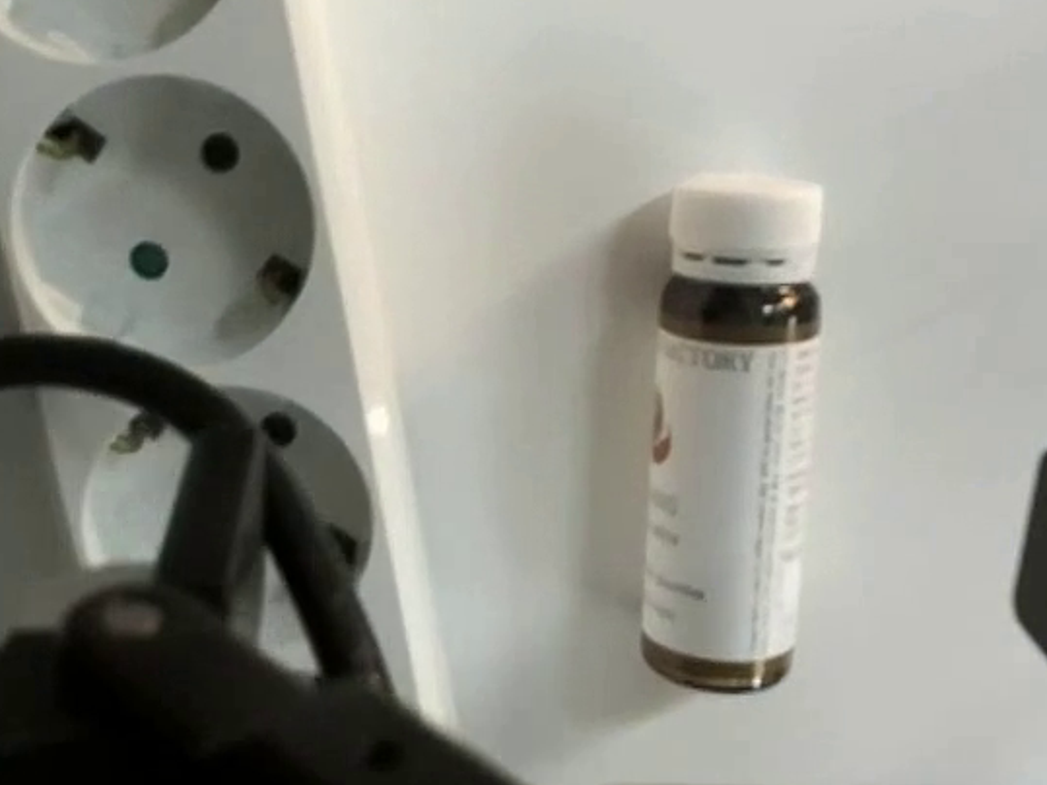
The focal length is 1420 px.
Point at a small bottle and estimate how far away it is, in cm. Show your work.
Pixel: (731, 477)
Endpoints: (716, 692), (748, 176)
Size in pixels = √((748 - 716)² + (692 - 176)²) = 517 px
Real size ≈ 8.0 cm
Depth = focal length · real size / size in pixels = 1420 · 8.0 / 517 = 22.0 cm
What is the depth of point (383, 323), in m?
0.227
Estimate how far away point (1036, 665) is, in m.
0.240
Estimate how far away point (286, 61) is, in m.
0.188
